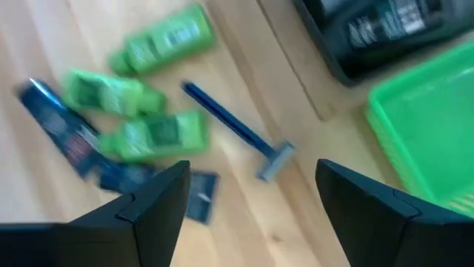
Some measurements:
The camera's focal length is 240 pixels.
Using the gripper's own axes, the move from the fingertips to the green bottle at pixel (181, 35) is two inches left, two inches up and five inches forward.
The along-axis distance from the fingertips to the green basket at pixel (420, 108) works out to four inches.
To aim the arm at the green basket at pixel (420, 108), jog it six inches right and zero inches up.
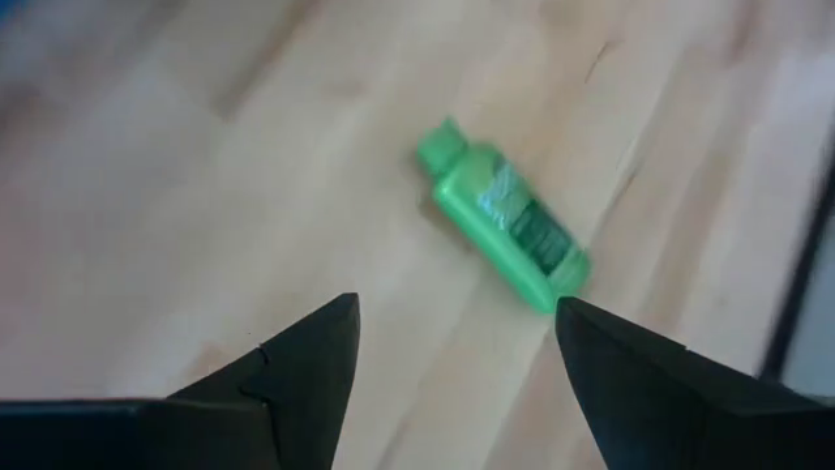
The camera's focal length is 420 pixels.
Using the gripper's own axes, the move from the fingertips to the green Pert shampoo bottle at pixel (483, 195) is one inch right, zero inches up and three inches forward.
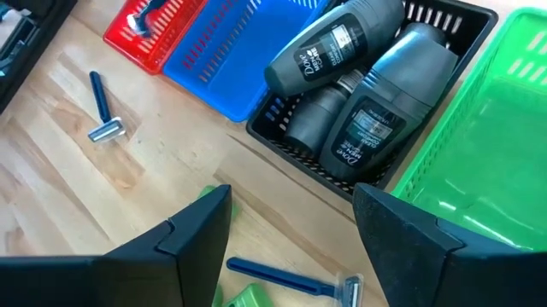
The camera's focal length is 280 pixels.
Using the gripper's own axes, the move from the fingertips to the black basket at pixel (467, 33) is five inches right, three inches up and four inches forward.
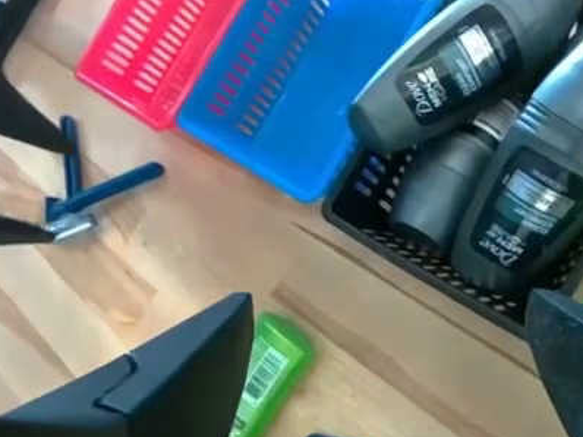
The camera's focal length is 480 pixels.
Using the gripper's own axes, the move from the fingertips to the green packet at pixel (284, 349) is two inches left, three inches down and five inches forward.
